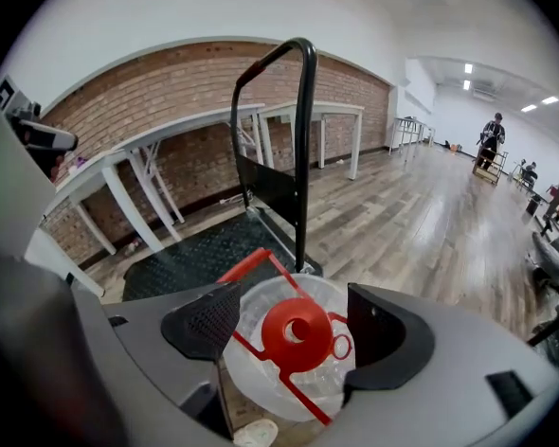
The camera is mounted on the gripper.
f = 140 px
How far off is the spot at pixel (x=207, y=208) from whoever took this picture? Answer in feet.
Answer: 4.3 feet
What's the straight distance from the spot at pixel (x=393, y=203) over to the spot at pixel (x=207, y=208)? Answer in feet.
Answer: 5.5 feet
From this vantage point, how far off is the spot at pixel (x=205, y=212)? Answer in feet.
Answer: 4.1 feet
Does the spot at pixel (x=393, y=203) sit beyond the 8 feet mark from the camera? Write 1 for yes and 0 for no.
Answer: 0
Check which of the spot at pixel (x=351, y=170) and the spot at pixel (x=338, y=169) is farther from the camera.
Answer: the spot at pixel (x=338, y=169)
Determine the additional camera distance of the spot at pixel (x=386, y=208) over the spot at pixel (x=302, y=179). Answer in feet.
Answer: 2.3 feet
how far away is the spot at pixel (x=205, y=212) from the spot at pixel (x=386, y=208)
Answer in feet.
Answer: 5.2 feet
